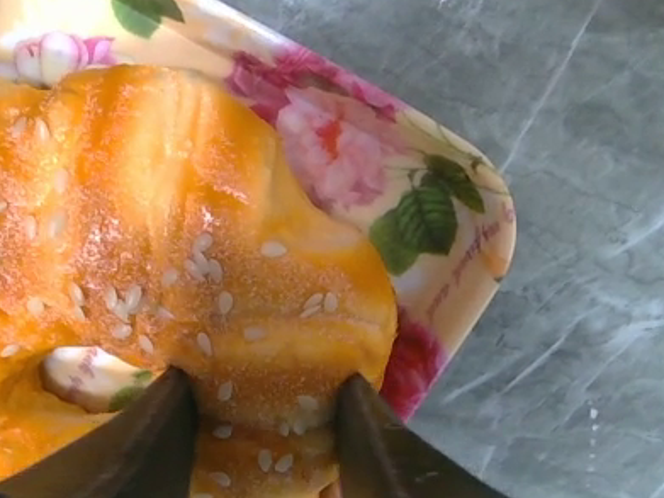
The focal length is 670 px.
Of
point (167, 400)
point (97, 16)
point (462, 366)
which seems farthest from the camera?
point (462, 366)

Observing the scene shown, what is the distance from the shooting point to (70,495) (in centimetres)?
7.5

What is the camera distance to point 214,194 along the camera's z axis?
12.3 cm

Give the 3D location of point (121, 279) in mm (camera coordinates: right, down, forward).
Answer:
(-40, 6, 123)

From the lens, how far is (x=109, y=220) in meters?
0.121

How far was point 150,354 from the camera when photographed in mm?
129

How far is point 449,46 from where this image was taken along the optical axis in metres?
0.151

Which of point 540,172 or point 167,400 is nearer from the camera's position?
point 167,400

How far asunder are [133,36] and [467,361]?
0.369 feet

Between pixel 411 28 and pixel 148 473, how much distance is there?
10.8 centimetres

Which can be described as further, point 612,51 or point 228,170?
point 612,51

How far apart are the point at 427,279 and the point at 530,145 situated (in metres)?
0.039

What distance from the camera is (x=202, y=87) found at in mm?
130

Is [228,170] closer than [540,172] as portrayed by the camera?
Yes

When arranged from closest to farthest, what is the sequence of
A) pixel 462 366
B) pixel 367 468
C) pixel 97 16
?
1. pixel 367 468
2. pixel 97 16
3. pixel 462 366

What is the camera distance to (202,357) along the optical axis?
127 mm

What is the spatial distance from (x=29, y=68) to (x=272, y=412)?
95mm

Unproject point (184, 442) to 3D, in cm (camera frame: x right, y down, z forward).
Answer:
(-2.8, 3.6, 12.1)

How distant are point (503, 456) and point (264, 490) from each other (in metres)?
0.078

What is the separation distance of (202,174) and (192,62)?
38 mm

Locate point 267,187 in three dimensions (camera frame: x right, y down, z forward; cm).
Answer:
(-1.2, -1.2, 12.8)

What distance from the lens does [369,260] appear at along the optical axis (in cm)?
13.7

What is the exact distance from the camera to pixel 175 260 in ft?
0.400
